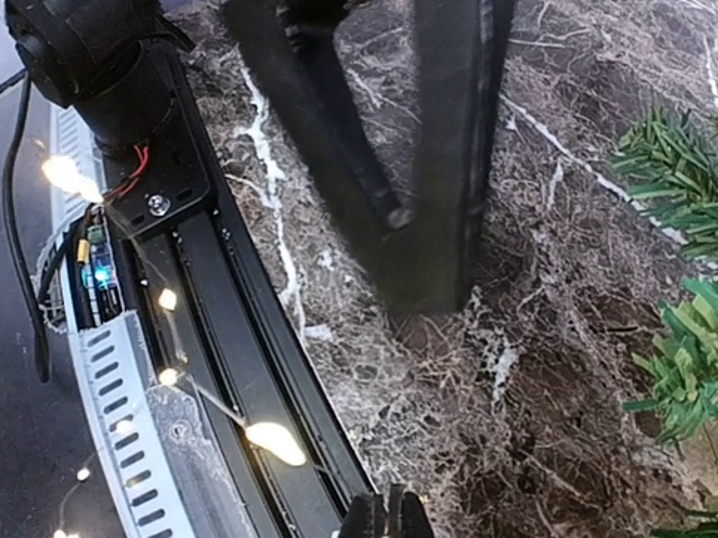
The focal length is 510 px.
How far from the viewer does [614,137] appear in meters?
0.283

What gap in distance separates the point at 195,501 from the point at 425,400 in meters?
0.124

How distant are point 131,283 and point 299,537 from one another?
176 mm

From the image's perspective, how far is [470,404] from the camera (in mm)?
229

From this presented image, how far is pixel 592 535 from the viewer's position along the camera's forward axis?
0.625 ft

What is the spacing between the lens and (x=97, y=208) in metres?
0.320

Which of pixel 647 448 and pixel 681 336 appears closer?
pixel 681 336

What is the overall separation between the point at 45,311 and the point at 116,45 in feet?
0.561

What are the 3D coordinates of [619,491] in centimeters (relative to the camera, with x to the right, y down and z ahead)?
(11.7, 10.3, 19.7)

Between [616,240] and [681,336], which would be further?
[616,240]

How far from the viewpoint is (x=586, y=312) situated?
23.8 cm

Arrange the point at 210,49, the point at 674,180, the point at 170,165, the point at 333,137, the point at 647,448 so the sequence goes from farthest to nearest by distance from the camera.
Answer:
the point at 210,49, the point at 170,165, the point at 647,448, the point at 674,180, the point at 333,137

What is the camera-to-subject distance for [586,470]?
205 mm

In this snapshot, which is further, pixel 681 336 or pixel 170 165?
pixel 170 165

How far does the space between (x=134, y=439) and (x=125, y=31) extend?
223mm

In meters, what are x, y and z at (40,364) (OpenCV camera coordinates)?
(-0.190, 0.058, 0.261)

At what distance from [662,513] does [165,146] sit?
36.4cm

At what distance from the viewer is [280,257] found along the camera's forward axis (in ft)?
0.923

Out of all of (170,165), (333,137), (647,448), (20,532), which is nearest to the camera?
(333,137)

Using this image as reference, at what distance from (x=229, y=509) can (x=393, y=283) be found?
0.660ft

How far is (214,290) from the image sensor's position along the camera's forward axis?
279 millimetres

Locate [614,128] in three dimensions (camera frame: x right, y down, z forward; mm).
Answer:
(161, -89, 286)

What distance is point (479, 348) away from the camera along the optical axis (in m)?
0.241
